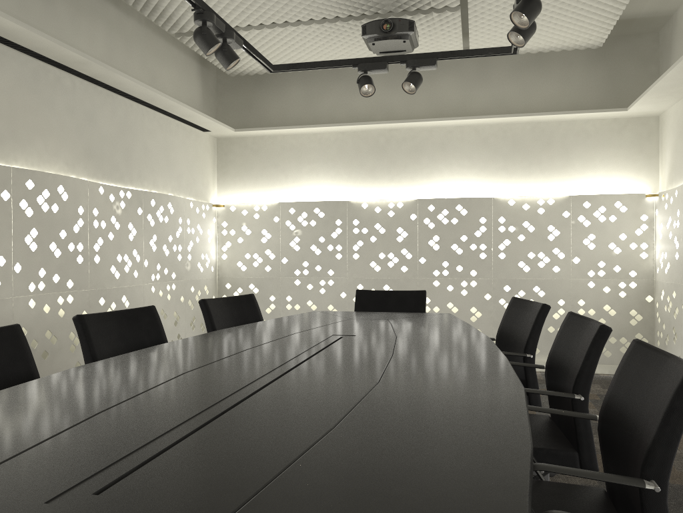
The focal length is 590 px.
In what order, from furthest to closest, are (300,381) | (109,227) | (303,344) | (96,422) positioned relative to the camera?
1. (109,227)
2. (303,344)
3. (300,381)
4. (96,422)

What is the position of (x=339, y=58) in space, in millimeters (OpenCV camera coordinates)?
(-18, -1550, 4635)

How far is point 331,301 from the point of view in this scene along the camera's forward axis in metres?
5.05

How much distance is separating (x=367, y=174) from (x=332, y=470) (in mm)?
4366

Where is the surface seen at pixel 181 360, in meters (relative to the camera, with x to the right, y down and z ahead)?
(-0.48, 0.31, 1.77)

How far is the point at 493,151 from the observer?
4.87 metres

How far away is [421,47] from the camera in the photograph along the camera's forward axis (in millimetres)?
4377

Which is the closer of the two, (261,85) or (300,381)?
(300,381)

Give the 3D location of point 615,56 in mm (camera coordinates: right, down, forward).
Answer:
(2162, -1573, 4658)

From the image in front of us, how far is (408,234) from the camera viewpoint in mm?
4891

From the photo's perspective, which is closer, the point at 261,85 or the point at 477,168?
the point at 477,168

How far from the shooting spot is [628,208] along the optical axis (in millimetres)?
4504

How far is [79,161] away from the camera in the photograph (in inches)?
139

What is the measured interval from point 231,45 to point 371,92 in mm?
873

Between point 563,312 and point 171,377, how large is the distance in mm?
3929

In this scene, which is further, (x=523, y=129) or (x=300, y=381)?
(x=523, y=129)

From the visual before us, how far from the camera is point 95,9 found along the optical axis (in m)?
3.69

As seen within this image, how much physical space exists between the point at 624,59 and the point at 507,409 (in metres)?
4.34

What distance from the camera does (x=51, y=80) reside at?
3.31 m

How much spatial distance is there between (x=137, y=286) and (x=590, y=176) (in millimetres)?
3539

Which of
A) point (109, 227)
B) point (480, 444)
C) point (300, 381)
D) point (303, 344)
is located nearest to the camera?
point (480, 444)

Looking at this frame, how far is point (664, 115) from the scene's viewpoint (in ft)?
14.6

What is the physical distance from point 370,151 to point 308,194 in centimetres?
66
